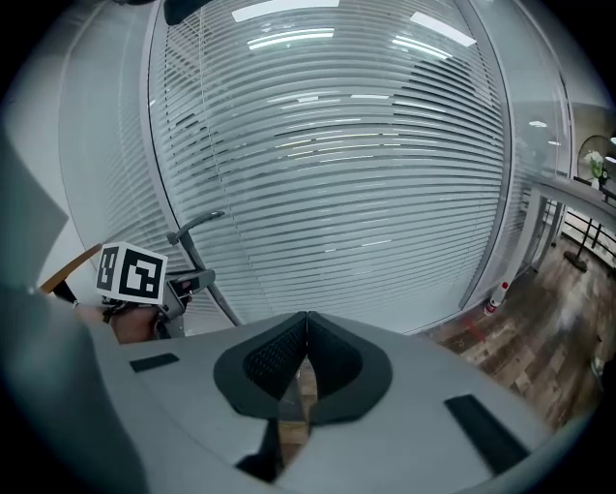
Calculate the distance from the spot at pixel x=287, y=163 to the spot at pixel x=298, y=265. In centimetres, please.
24.7 cm
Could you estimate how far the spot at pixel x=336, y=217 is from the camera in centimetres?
32.3 cm
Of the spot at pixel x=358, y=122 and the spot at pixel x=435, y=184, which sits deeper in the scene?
the spot at pixel x=435, y=184
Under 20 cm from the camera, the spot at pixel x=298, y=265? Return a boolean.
false
